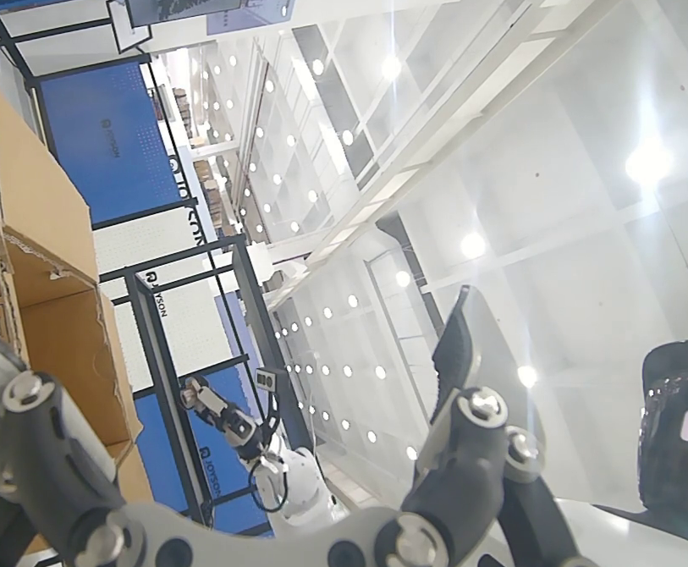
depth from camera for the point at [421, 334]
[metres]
6.4
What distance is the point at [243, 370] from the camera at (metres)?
3.3
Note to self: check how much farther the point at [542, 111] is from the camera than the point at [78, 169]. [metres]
2.3
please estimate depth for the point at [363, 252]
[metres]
6.7
